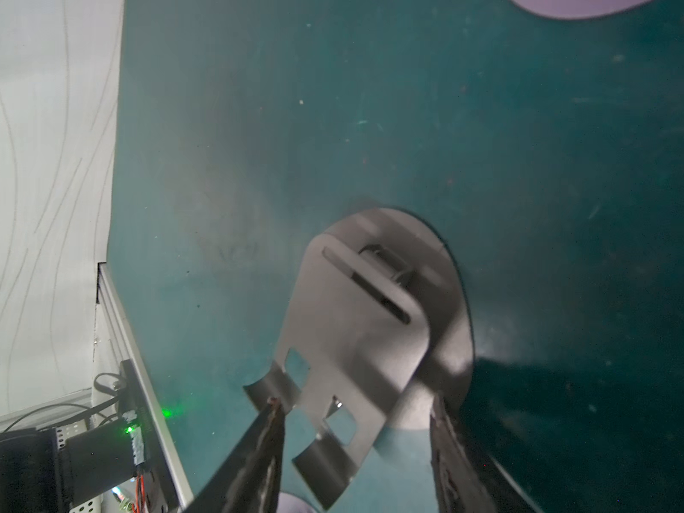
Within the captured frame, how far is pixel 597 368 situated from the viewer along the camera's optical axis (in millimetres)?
73

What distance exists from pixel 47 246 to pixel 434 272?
0.600m

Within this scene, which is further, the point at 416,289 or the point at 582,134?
the point at 416,289

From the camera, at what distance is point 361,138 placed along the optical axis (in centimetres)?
12.1

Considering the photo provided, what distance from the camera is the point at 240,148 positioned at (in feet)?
0.622

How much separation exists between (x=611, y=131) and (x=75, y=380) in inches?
32.83

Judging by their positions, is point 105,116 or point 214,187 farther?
point 105,116

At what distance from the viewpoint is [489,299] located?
9.0 centimetres

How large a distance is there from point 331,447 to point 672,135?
0.453 ft

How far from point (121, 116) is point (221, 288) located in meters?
0.349

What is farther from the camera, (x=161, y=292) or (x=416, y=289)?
(x=161, y=292)

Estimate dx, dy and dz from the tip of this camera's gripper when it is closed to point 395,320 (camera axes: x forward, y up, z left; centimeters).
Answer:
(-0.1, 2.9, -1.4)

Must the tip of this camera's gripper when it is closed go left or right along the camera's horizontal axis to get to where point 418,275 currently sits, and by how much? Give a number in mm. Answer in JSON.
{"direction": "right", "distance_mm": 24}

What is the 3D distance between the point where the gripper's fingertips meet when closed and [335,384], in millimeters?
22

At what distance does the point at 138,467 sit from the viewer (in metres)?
0.330

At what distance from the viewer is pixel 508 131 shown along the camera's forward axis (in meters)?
0.084

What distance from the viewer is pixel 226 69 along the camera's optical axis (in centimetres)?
19.9

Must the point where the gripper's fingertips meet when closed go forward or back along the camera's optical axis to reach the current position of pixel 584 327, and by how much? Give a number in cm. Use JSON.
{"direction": "back", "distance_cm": 2.2}

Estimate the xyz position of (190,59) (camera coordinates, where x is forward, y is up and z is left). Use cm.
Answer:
(24.0, 15.3, 12.6)

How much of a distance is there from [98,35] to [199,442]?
470mm

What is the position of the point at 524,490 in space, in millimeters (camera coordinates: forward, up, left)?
(86, -66, -55)

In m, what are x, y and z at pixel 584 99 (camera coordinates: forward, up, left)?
(0.072, 0.038, -0.063)

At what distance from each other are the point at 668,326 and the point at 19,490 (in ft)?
1.454

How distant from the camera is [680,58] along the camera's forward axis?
0.060 m

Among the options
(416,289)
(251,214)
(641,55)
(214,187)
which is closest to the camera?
(641,55)

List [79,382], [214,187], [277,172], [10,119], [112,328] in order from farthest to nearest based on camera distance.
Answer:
[79,382] > [112,328] > [10,119] > [214,187] > [277,172]

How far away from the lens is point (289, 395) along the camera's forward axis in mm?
135
